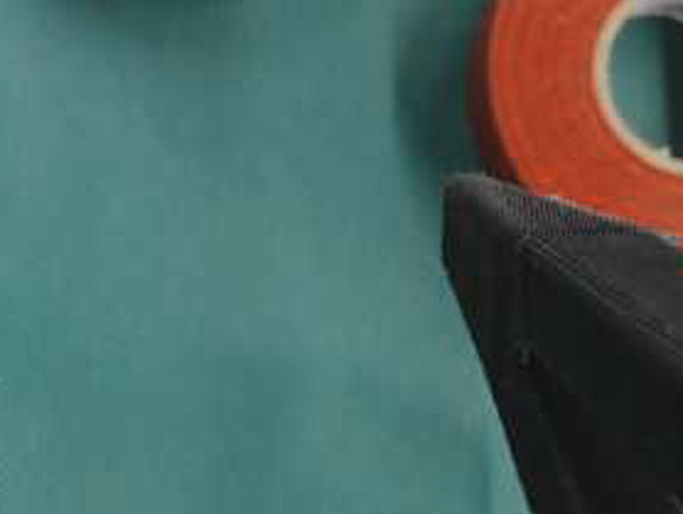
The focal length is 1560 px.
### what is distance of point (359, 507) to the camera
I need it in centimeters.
28.5 cm

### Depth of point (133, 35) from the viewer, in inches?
11.3 in

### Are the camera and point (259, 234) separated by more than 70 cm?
nope

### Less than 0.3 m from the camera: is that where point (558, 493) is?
yep

